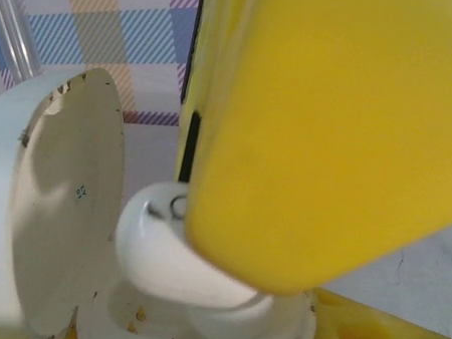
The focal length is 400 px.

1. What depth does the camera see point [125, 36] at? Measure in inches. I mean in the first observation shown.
25.1 inches
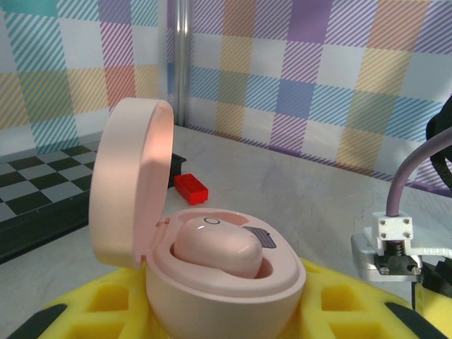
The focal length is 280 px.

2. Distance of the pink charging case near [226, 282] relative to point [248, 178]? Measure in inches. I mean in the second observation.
19.3 inches
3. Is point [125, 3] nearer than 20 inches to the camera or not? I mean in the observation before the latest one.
no
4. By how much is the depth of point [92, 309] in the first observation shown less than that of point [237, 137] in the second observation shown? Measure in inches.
29.7 inches
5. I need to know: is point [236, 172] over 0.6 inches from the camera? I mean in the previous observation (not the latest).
yes
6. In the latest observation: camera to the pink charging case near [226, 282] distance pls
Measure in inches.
2.1 inches
